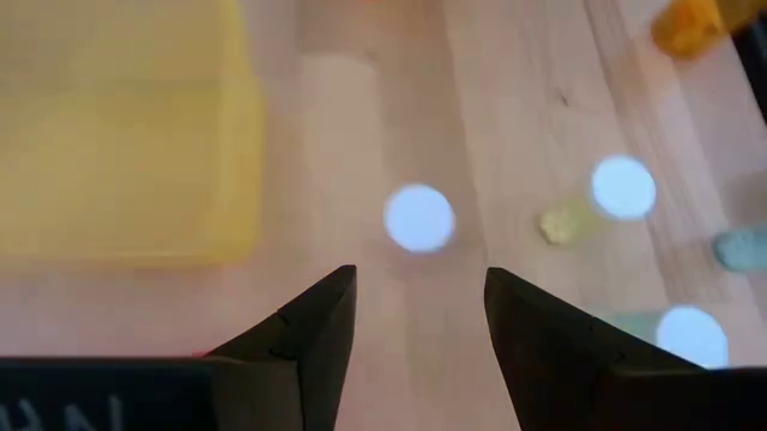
how much do we translate the arm in the plane perpendicular to the gripper's axis to target the yellow bin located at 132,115
I need it in cm. Leave out the unit. Count right and down as positive.
Answer: (-15.8, -3.6)
how much do we translate the arm in the plane perpendicular to the gripper's axis to target the white cap located at 621,177
I need it in cm. Leave out the unit. Use signs: + is right and down.
Answer: (8.5, -1.8)
Does the TCP fall short of the yellow bin after 9 cm along its heading? Yes or no?
Answer: Yes
Robot self-check: advance 10 cm in gripper direction; still short of the white cap located at 621,177? Yes or no?
Answer: No
